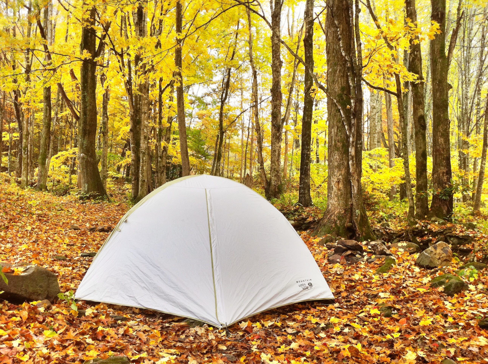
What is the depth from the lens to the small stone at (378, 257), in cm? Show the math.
Edge pixels: (368, 262), (388, 256)
Actual size parallel to the image plane ~ 40.3 cm
Size in the image = sqrt((388 - 368)**2 + (262 - 256)**2) = 21 px
Focal length ~ 300 px
Depth = focal length * actual size / size in the image = 300 * 40.3 / 21 = 575.7 cm
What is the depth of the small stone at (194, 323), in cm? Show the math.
Edge pixels: (183, 320), (202, 325)
Actual size parallel to the image plane ~ 25.8 cm
Size in the image = sqrt((202 - 183)**2 + (325 - 320)**2) = 20 px
Depth = focal length * actual size / size in the image = 300 * 25.8 / 20 = 387.0 cm
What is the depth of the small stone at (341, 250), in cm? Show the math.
Edge pixels: (335, 245), (347, 250)
Actual size parallel to the image plane ~ 25.4 cm
Size in the image = sqrt((347 - 335)**2 + (250 - 245)**2) = 13 px
Depth = focal length * actual size / size in the image = 300 * 25.4 / 13 = 586.2 cm
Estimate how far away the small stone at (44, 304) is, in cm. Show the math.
Edge pixels: (36, 302), (51, 305)
Actual size parallel to the image plane ~ 17.6 cm
Size in the image = sqrt((51 - 36)**2 + (305 - 302)**2) = 15 px
Depth = focal length * actual size / size in the image = 300 * 17.6 / 15 = 352.0 cm
